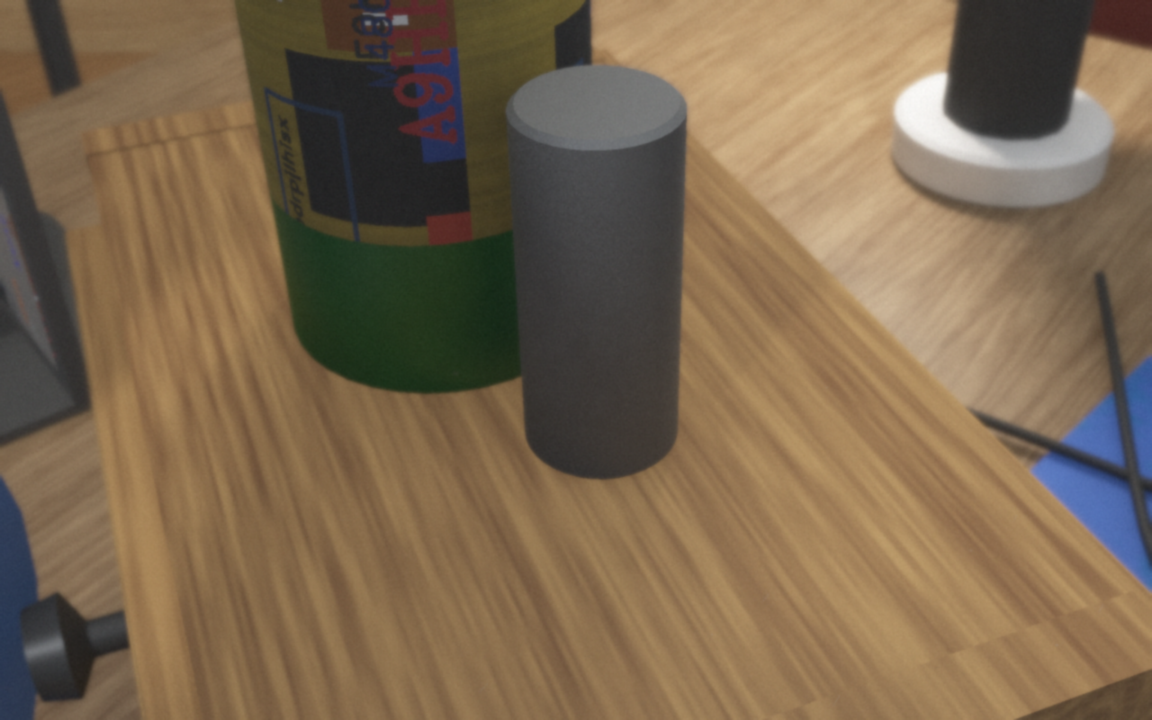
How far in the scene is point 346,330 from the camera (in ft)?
0.991

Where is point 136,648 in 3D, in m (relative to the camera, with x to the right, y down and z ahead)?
(-0.089, 0.059, 0.272)

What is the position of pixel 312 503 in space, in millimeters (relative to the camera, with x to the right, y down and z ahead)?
(-55, 30, 279)

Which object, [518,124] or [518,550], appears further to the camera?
[518,550]

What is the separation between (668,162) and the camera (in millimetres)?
242

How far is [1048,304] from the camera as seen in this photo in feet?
2.518

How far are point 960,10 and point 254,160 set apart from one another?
575mm

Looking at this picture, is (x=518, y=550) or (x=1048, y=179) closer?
(x=518, y=550)

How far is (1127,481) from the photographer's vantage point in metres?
0.640

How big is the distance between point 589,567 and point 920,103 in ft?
2.322

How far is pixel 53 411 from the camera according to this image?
0.695 metres

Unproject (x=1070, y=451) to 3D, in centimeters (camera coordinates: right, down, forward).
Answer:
(24.1, 4.5, 65.3)

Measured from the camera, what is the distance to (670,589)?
0.843 feet

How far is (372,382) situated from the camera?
0.308 m

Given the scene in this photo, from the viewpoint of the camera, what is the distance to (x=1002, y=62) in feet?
2.707

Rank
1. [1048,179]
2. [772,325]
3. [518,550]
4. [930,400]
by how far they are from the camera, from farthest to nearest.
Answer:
[1048,179] → [772,325] → [930,400] → [518,550]

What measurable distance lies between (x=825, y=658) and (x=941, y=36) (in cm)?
91.5

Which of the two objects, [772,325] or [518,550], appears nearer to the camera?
[518,550]

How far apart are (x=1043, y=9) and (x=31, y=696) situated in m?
0.678

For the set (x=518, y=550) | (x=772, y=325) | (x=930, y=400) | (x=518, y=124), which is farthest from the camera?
(x=772, y=325)

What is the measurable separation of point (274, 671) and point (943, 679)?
0.394 feet

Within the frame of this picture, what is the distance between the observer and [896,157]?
2.935ft

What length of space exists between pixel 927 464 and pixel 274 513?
0.137 metres
